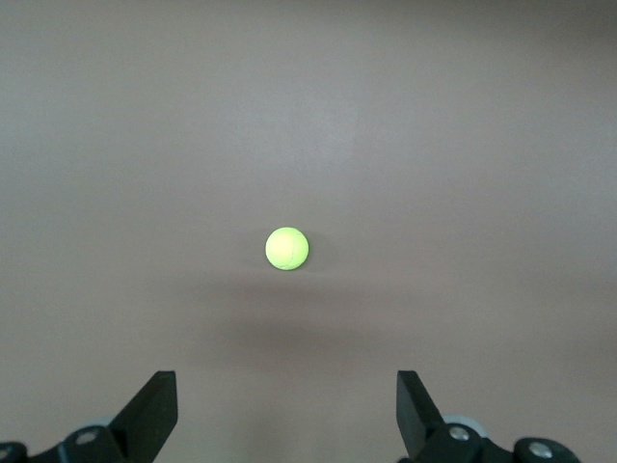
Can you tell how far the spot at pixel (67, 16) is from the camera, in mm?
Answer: 581 millimeters.
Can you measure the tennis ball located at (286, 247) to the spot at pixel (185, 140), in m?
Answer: The distance is about 0.241 meters.
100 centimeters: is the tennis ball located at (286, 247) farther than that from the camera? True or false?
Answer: false
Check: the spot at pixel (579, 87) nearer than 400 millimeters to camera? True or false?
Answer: false
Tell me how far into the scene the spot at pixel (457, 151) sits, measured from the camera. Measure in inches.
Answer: Depth: 23.5 inches.
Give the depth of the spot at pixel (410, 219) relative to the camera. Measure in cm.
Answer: 60.9 centimeters from the camera.
